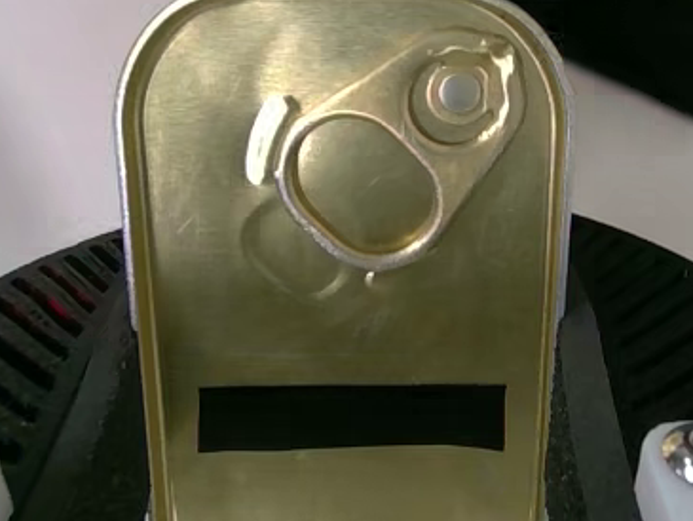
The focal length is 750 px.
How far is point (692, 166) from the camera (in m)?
0.23
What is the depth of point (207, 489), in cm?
9.4
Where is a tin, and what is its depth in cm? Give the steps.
Location: (354, 520)
Endpoints: (135, 309), (555, 309)
Apparent span = 555 - 135 = 420 px
Physical span ≈ 5.1 cm
Distance = focal length * physical span / apparent span = 750 * 5.1 / 420 = 9.1 cm
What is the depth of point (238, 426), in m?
0.09
